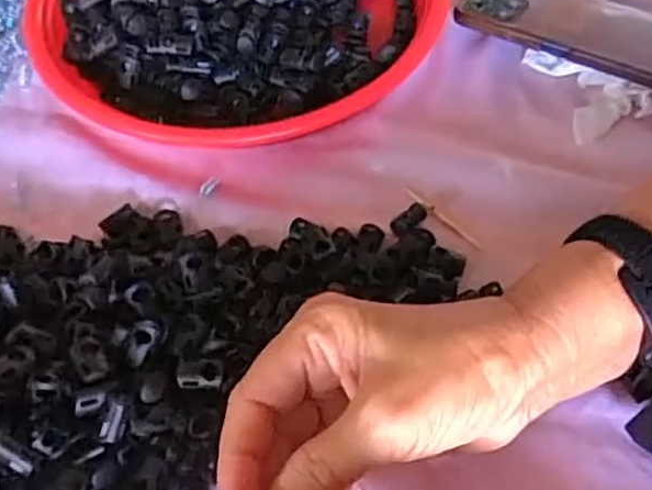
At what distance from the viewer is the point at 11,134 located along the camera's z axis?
1.417 ft

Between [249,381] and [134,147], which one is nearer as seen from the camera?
[249,381]

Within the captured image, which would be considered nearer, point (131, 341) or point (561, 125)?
point (131, 341)

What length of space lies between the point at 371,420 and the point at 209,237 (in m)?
0.17

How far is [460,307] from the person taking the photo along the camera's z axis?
268 mm

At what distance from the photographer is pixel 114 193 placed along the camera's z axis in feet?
1.30

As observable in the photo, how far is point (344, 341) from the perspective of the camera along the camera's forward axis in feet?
0.85

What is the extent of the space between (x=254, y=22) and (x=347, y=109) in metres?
0.09

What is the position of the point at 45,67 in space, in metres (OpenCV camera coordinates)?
(-0.159, -0.102, 0.431)

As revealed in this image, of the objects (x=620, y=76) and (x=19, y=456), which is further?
(x=620, y=76)

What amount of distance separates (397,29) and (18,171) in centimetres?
23.6

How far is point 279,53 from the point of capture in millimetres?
436

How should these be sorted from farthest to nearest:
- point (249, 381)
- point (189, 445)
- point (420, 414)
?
point (189, 445)
point (249, 381)
point (420, 414)

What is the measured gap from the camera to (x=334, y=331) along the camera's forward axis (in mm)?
260

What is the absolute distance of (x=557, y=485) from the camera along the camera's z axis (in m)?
0.30

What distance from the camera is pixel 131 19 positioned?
0.44 meters

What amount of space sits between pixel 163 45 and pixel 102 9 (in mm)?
52

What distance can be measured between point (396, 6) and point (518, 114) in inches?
4.51

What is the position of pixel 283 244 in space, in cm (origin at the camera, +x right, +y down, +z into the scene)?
(-2.1, 0.0, 37.1)

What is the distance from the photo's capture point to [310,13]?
1.510 feet

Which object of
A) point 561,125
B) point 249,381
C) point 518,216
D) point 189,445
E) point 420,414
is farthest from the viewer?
point 561,125

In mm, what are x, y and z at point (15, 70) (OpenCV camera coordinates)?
(-187, -106, 460)

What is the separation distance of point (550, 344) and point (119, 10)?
33.5 centimetres
